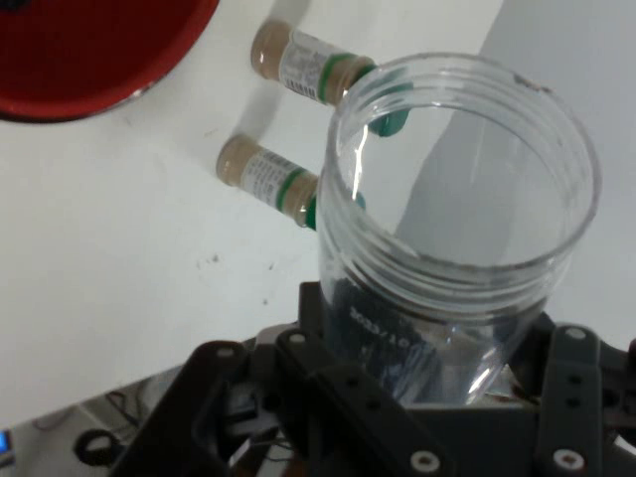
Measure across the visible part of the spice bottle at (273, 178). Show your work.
Real size ~ 3.2 cm
Edges: (261, 200), (285, 159)
Size in the image = sqrt((285 - 261)**2 + (200 - 159)**2) = 48 px
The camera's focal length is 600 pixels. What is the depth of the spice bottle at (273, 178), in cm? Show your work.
Distance = focal length * real size / size in the image = 600 * 3.2 / 48 = 40.0 cm
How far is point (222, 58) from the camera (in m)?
0.37
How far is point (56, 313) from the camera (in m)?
0.36
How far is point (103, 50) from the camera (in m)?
0.25
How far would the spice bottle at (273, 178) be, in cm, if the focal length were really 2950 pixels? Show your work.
Distance = focal length * real size / size in the image = 2950 * 3.2 / 48 = 196.7 cm
